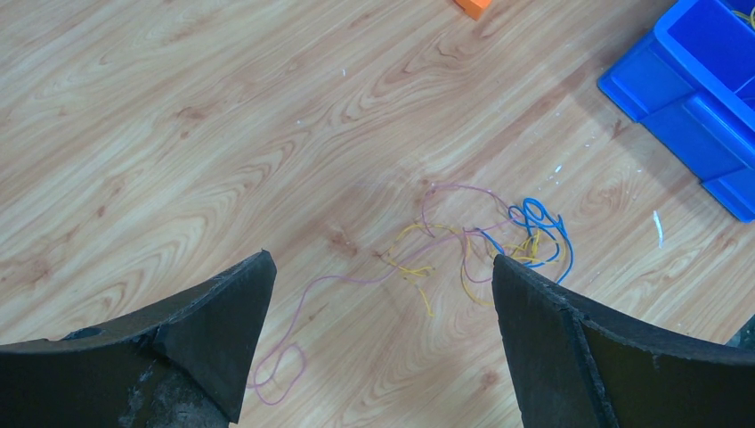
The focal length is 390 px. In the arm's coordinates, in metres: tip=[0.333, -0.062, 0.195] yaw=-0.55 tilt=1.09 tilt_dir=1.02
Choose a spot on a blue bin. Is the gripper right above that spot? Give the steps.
Blue bin: at (680, 84)
Where the gripper would land: (380, 280)
Error right in the image ≈ 0.239 m
Error up in the image ≈ 0.155 m
Image right, in the arm's axes = (cos(yaw), sin(yaw)) = (cos(-0.55), sin(-0.55)) = (0.853, -0.523)
Image up, in the arm's axes = (-sin(yaw), cos(yaw)) = (0.523, 0.853)
Move = error right × image right + error up × image up = 0.239 × (0.853, -0.523) + 0.155 × (0.523, 0.853) = (0.285, 0.007) m
New position = tip + move = (0.333, -0.062) + (0.285, 0.007) = (0.618, -0.055) m
Length of the move = √(0.285² + 0.007²) = 0.285 m
Lined up (within 0.02 m)? 0.285 ≥ 0.02, so no
